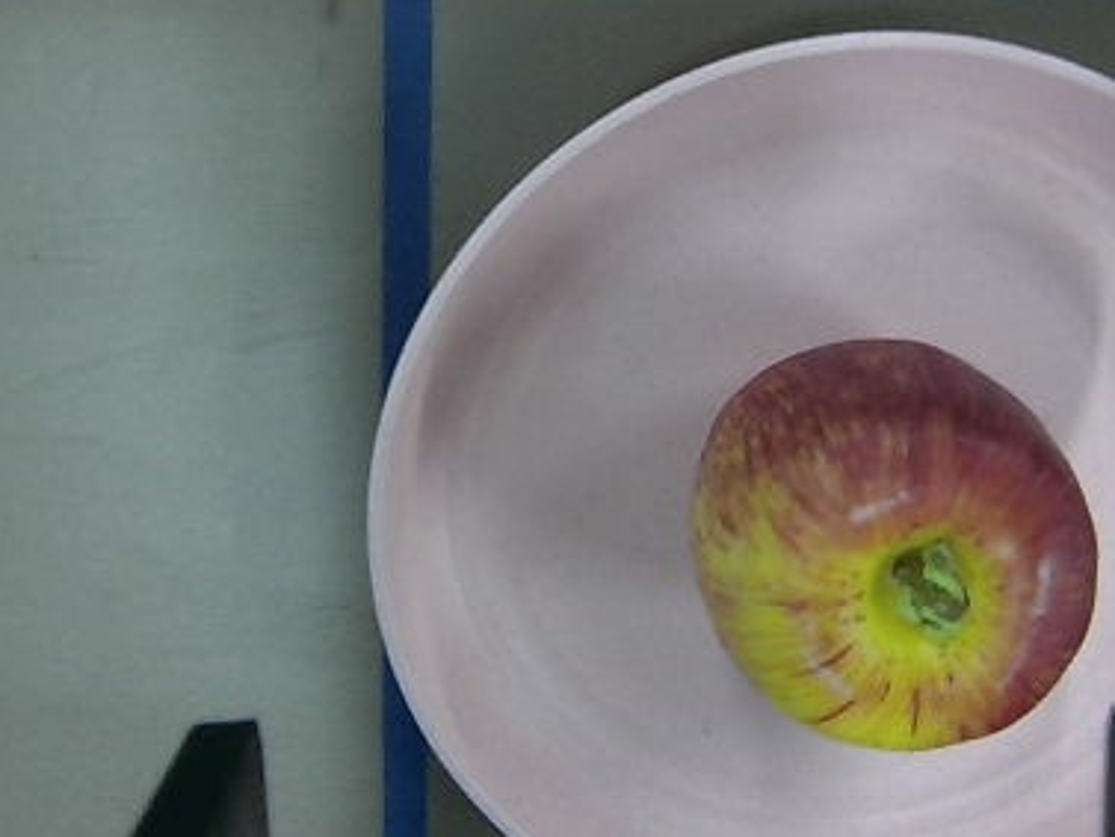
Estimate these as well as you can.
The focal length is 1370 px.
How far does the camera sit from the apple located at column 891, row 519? 22.5 cm
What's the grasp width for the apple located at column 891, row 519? 6.8 cm
